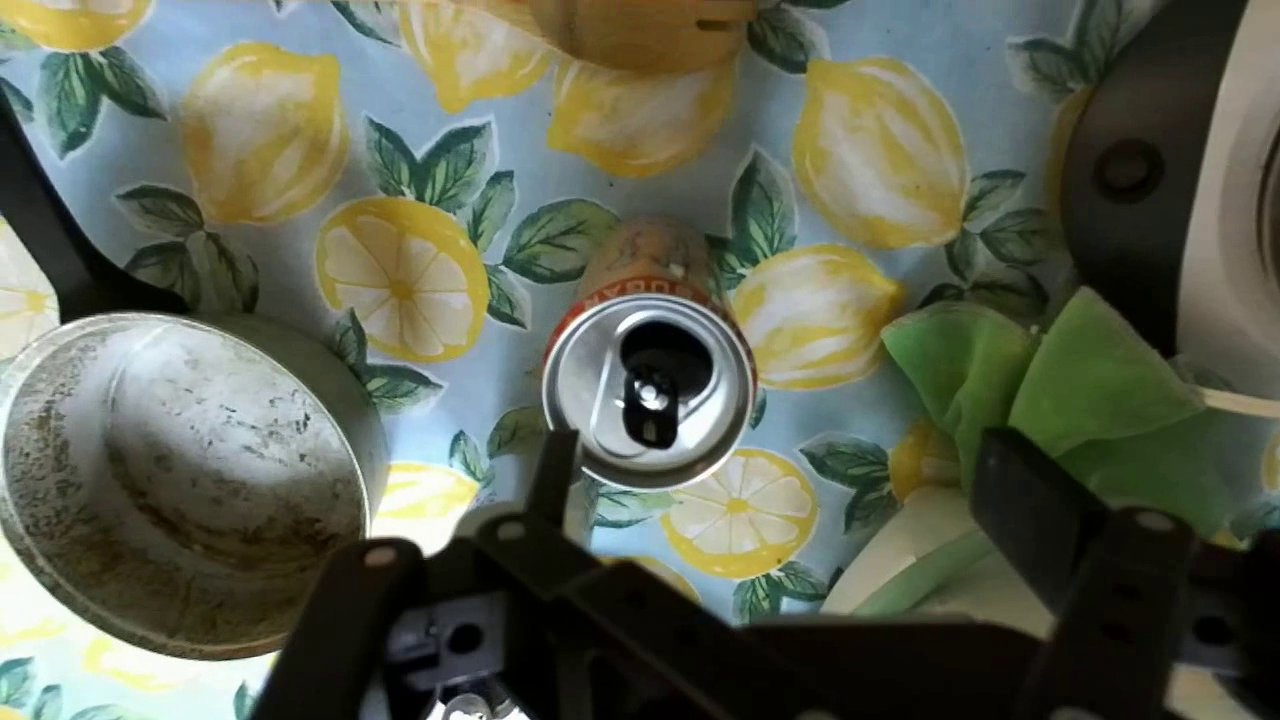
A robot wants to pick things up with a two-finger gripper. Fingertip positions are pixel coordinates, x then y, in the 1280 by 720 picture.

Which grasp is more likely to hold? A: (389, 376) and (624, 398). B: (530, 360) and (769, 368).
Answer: B

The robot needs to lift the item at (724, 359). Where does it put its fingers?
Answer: [[513, 357], [785, 369]]

